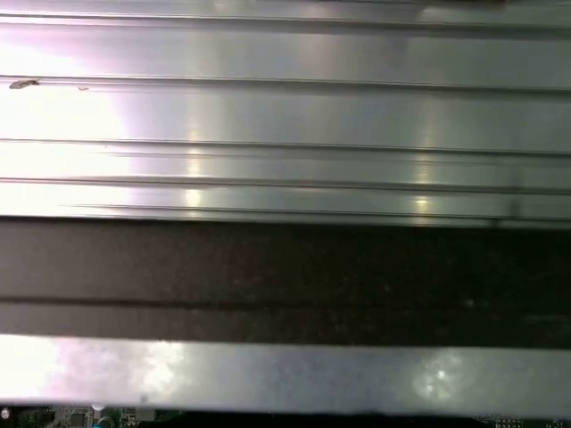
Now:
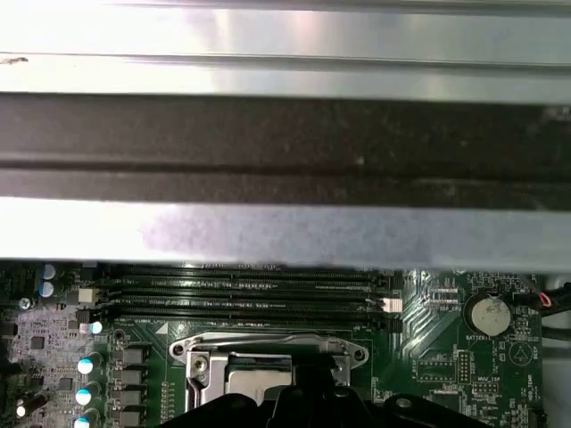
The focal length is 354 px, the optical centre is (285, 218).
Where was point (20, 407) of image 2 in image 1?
out of view
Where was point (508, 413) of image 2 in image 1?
out of view
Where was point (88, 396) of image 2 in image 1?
out of view
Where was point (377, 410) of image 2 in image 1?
on the gripper
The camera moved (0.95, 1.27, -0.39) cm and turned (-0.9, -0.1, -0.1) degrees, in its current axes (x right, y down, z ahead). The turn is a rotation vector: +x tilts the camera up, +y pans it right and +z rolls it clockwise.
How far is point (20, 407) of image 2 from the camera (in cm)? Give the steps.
Match in image 1: out of view, so can't triangulate
Estimated depth ≈ 17.1 cm
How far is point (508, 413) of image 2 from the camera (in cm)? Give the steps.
Match in image 1: out of view, so can't triangulate
Estimated depth ≈ 18.1 cm
